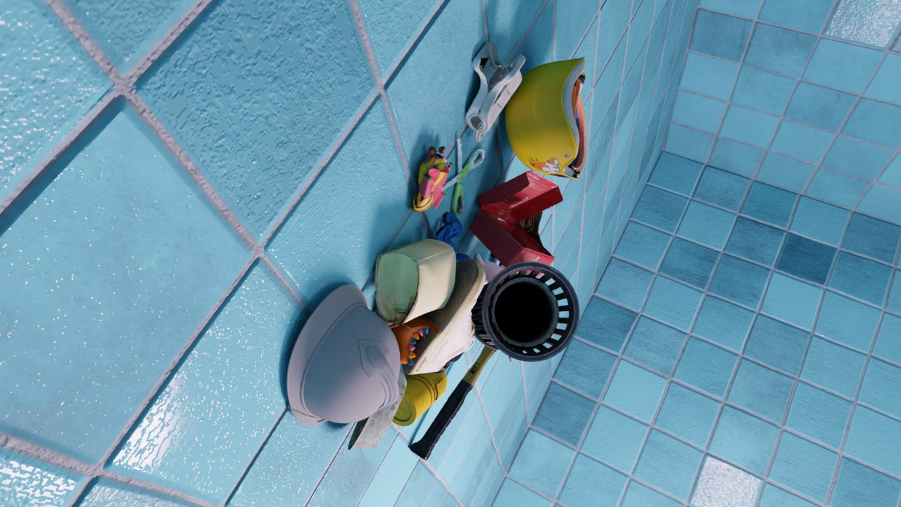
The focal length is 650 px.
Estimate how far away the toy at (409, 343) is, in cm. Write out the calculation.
Opposite edges: (397, 344), (438, 331)
Physical size ~ 7.0 cm
Size in the image = sqrt((438 - 397)**2 + (344 - 331)**2) = 43 px
Distance = focal length * physical size / size in the image = 650 * 7.0 / 43 = 105.8 cm
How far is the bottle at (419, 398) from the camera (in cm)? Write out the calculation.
Opposite edges: (444, 371), (394, 423)
Physical size ~ 13.8 cm
Size in the image = sqrt((444 - 394)**2 + (423 - 371)**2) = 72 px
Distance = focal length * physical size / size in the image = 650 * 13.8 / 72 = 124.6 cm
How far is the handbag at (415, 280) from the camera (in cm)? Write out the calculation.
Opposite edges: (415, 242), (415, 317)
Physical size ~ 11.3 cm
Size in the image = 317 - 242 = 75 px
Distance = focal length * physical size / size in the image = 650 * 11.3 / 75 = 97.9 cm
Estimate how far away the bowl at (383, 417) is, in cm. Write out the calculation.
Opposite edges: (405, 375), (350, 449)
Physical size ~ 14.8 cm
Size in the image = sqrt((405 - 350)**2 + (449 - 375)**2) = 92 px
Distance = focal length * physical size / size in the image = 650 * 14.8 / 92 = 104.6 cm
